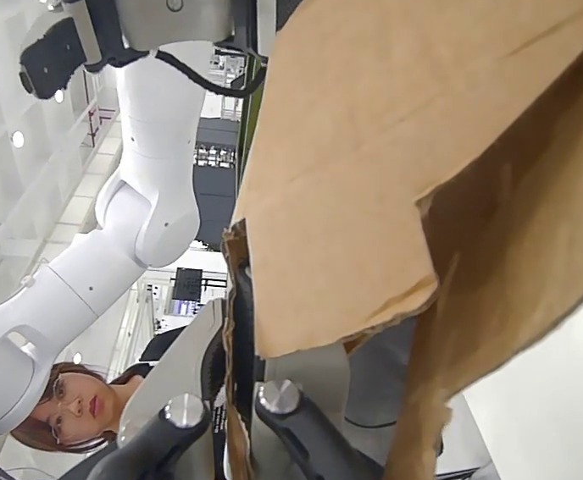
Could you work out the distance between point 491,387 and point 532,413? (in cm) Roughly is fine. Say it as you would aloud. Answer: five centimetres
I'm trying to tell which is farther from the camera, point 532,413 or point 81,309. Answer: point 81,309
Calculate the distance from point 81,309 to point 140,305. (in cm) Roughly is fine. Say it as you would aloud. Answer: five hundred eight centimetres
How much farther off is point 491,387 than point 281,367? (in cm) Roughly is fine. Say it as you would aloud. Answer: twenty-six centimetres
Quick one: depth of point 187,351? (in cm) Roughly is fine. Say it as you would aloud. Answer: ten centimetres
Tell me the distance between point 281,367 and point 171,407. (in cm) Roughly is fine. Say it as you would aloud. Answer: three centimetres
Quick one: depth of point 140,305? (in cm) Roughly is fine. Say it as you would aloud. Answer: five hundred fourteen centimetres
